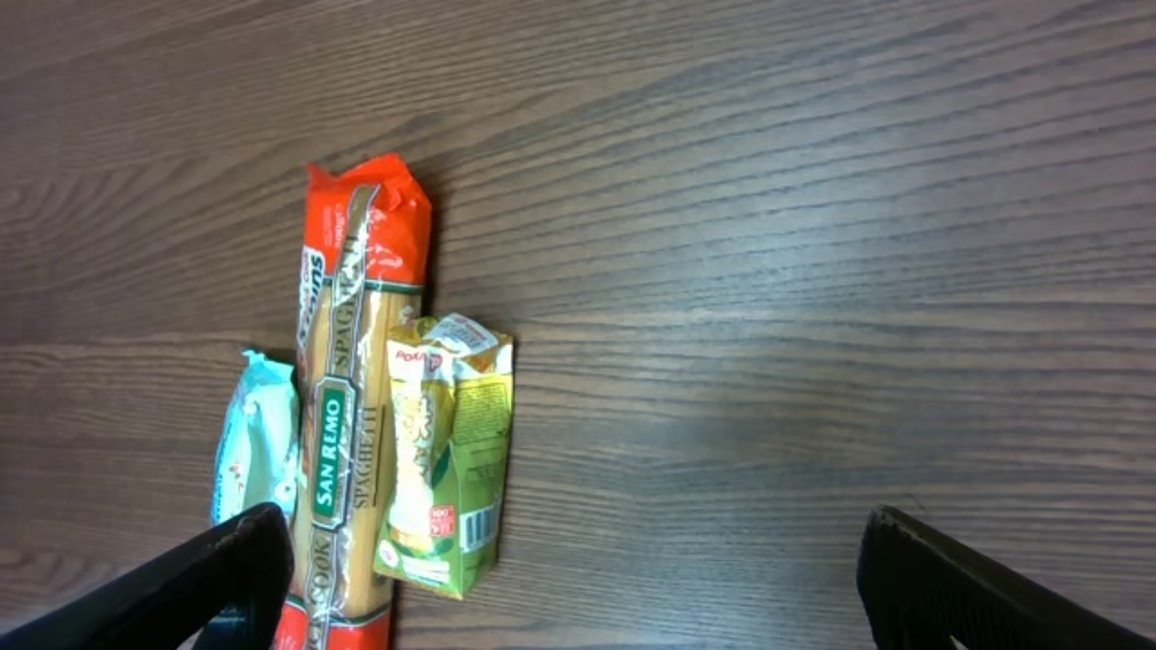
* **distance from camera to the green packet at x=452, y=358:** 28.3 cm
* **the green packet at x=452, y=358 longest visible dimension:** 13.7 cm
